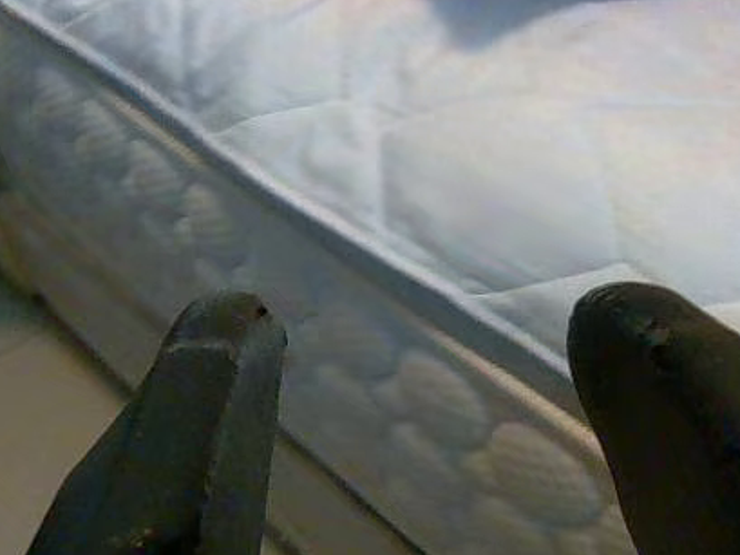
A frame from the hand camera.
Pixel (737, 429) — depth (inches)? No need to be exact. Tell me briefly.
Pixel (737, 429) has a depth from the camera of 3 inches.
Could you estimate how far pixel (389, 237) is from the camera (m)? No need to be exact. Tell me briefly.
In this image, the depth of pixel (389, 237) is roughly 0.40 metres.
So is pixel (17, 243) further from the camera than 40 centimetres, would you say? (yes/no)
yes
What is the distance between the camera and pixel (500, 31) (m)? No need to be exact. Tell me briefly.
In this image, the depth of pixel (500, 31) is roughly 0.45 metres.
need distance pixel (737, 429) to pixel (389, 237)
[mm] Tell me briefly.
The direct distance between pixel (737, 429) and pixel (389, 237) works out to 340 millimetres.
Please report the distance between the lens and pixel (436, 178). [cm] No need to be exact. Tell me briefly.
Measured from the camera, pixel (436, 178) is 40 centimetres away.
